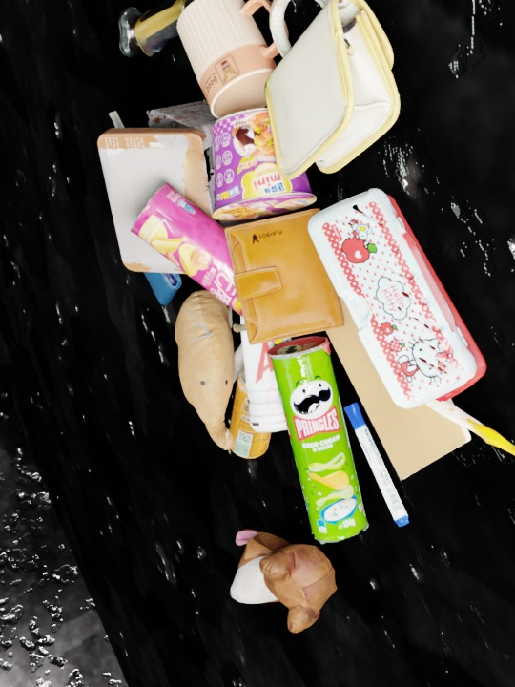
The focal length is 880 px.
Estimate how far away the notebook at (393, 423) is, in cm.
91.4
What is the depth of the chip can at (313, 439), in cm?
102.4
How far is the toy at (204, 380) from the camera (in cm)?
115.9
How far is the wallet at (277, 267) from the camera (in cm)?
94.2
